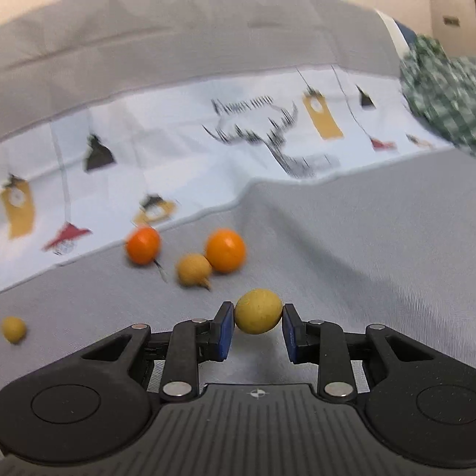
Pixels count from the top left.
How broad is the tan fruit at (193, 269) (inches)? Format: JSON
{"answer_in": 1.3}

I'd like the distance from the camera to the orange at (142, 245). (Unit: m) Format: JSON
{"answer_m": 0.251}

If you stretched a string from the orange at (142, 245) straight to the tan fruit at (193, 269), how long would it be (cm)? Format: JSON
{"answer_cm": 6.3}

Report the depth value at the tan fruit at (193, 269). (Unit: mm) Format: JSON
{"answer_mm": 233}

